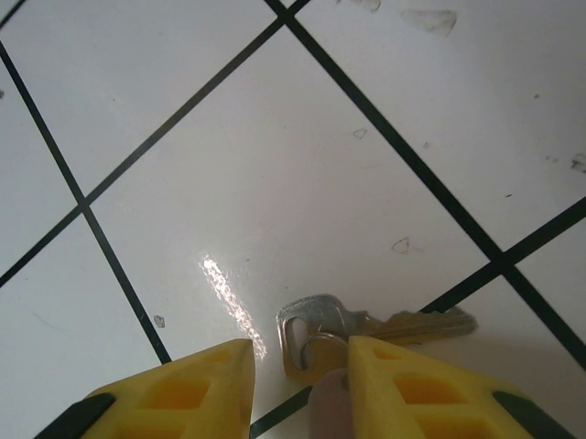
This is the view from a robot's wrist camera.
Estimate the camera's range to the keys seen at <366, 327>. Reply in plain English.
10.0 cm from the camera.
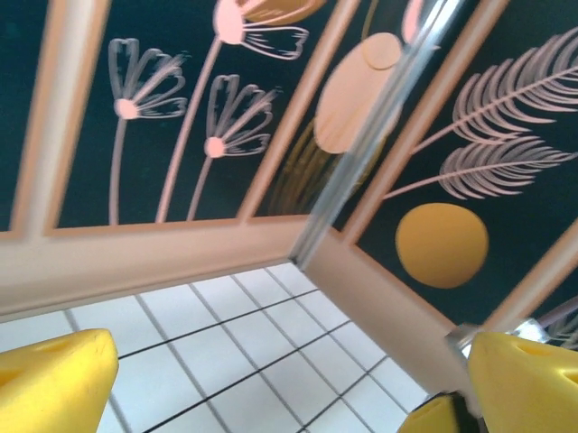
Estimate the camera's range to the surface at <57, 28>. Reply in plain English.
31.7 cm from the camera.
